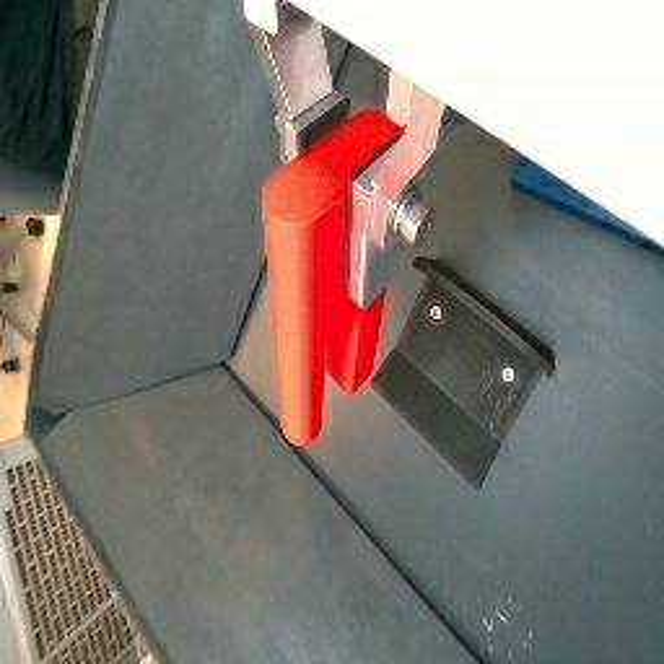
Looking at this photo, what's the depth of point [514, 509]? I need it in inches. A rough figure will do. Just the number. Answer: 15
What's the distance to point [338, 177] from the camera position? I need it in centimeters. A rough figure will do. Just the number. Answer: 11
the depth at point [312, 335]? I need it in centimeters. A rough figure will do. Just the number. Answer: 13
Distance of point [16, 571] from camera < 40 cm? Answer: no
